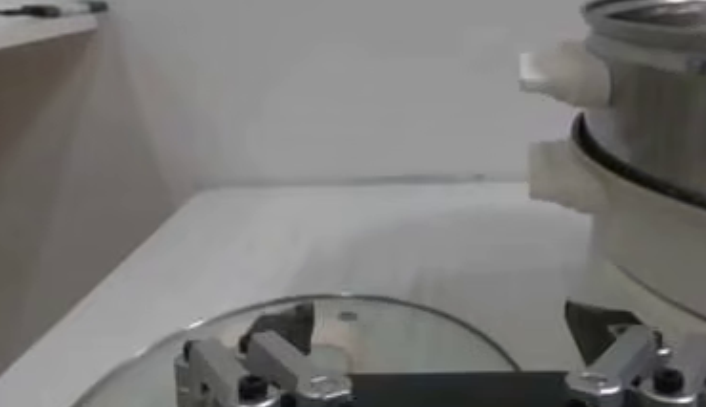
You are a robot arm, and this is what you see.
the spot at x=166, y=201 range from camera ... 78.4 cm.
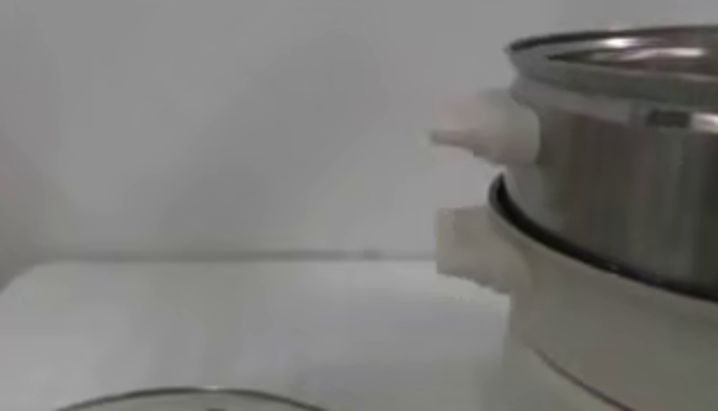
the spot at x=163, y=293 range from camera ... 63.5 cm.
